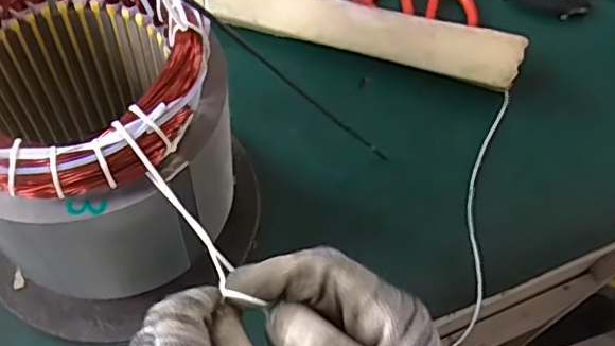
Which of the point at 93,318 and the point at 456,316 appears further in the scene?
the point at 456,316

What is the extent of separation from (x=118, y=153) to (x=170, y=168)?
0.112 ft

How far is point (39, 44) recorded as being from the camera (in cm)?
33.0

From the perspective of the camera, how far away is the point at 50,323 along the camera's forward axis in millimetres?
354

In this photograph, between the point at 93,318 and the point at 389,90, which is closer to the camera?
the point at 93,318

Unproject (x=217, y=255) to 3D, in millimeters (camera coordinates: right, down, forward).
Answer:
(-39, 35, 249)

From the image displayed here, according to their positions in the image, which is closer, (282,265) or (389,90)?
(282,265)

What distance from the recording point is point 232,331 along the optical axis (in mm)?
230

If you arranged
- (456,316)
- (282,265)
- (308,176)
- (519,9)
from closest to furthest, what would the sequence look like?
1. (282,265)
2. (456,316)
3. (308,176)
4. (519,9)

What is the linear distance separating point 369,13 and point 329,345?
315mm

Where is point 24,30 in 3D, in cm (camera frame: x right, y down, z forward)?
(-15.5, -7.8, 31.9)

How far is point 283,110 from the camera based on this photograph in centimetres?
45.4

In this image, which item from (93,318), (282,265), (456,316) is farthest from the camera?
(456,316)

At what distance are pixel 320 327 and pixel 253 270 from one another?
0.118 feet

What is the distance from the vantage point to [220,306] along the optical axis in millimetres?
234

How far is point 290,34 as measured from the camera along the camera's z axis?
1.610 ft

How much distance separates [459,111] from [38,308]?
338 millimetres

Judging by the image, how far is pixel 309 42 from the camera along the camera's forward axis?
49.4cm

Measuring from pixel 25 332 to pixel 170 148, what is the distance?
194mm

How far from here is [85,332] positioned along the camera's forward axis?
1.168 ft

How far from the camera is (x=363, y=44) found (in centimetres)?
48.0

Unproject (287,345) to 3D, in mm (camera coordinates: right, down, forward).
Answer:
(-8, 69, 230)

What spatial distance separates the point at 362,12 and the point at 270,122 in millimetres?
110
